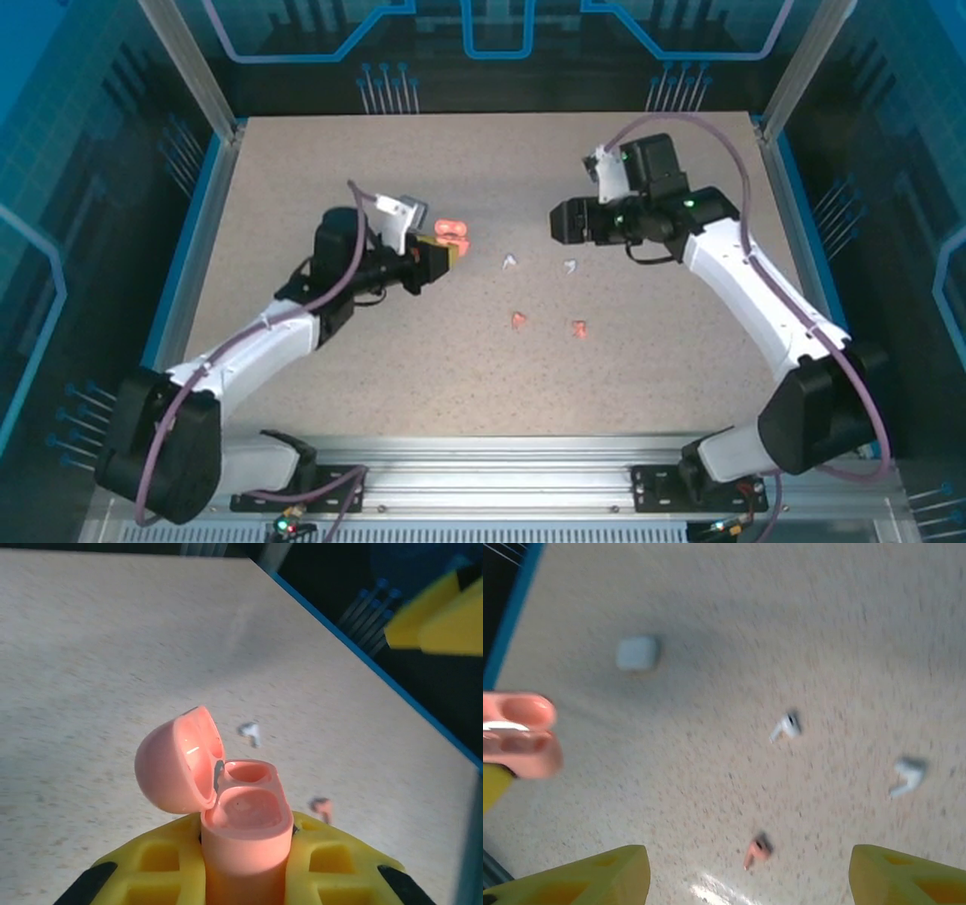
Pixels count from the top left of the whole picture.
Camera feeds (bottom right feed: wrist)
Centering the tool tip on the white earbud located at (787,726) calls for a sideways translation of 0.038 m right.
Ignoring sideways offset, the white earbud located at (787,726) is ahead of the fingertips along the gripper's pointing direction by 0.210 m.
